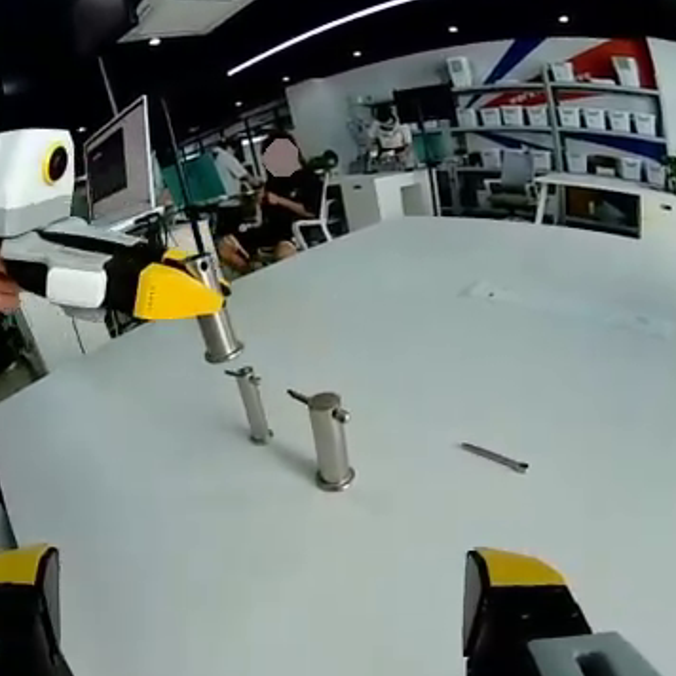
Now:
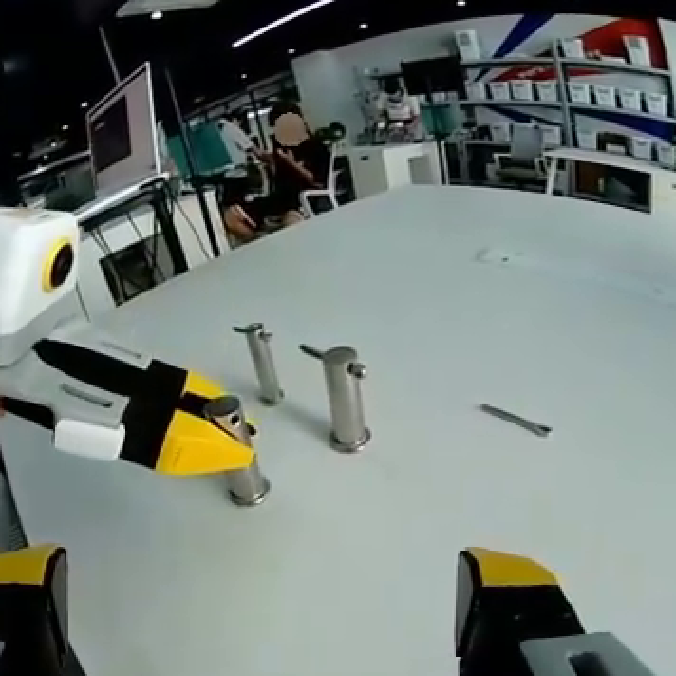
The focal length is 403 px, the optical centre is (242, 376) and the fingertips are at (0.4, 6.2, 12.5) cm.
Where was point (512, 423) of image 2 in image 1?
[492, 461]
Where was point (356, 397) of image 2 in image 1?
[340, 440]
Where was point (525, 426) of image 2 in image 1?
[504, 463]
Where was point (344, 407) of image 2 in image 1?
[329, 448]
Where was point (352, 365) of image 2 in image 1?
[336, 411]
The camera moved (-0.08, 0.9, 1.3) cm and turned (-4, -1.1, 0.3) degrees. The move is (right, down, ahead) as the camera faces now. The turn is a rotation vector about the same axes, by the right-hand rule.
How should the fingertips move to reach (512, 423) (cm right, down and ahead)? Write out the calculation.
Match in image 1: (492, 461)
Lens distortion: too large to triangulate
Depth by eye ≈ 21.8 cm
Right of the camera ≈ 17.6 cm
Down from the camera ≈ 3.1 cm
Offset = (right, down, depth) − fingertips = (17.6, 3.1, 21.8) − (0.4, 6.2, 12.5) = (17.2, -3.1, 9.3) cm
If I closed now, would that point be between the fingertips? no
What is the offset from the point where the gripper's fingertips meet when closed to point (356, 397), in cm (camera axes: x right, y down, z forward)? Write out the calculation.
Match in image 1: (340, 440)
Lens distortion: too large to triangulate
Depth by eye ≈ 22.6 cm
Right of the camera ≈ 6.6 cm
Down from the camera ≈ 1.2 cm
Offset = (right, down, depth) − fingertips = (6.6, 1.2, 22.6) − (0.4, 6.2, 12.5) = (6.2, -5.0, 10.1) cm
If I closed now, would that point be between the fingertips? no
